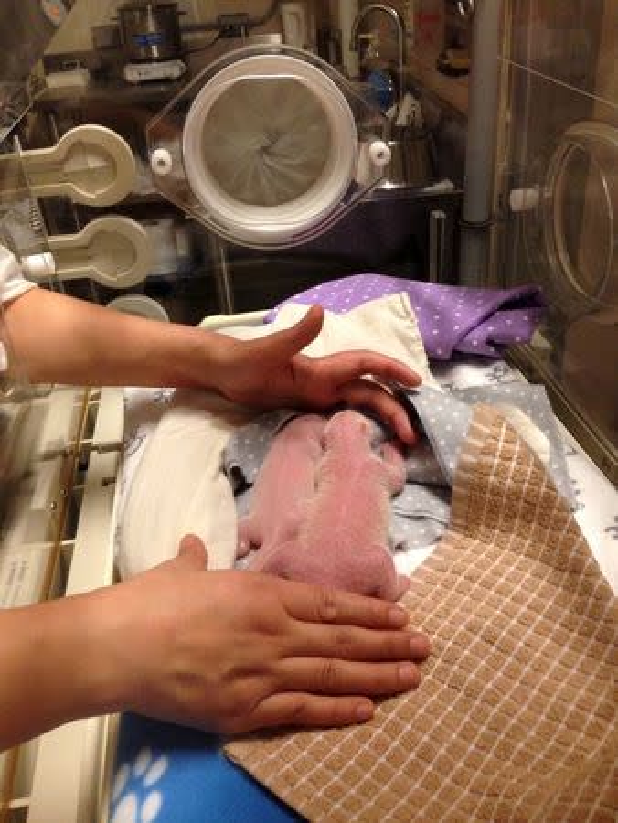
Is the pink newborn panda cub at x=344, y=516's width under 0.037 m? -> No
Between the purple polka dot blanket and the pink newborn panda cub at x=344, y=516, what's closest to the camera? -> The pink newborn panda cub
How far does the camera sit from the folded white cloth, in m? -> 0.836 m
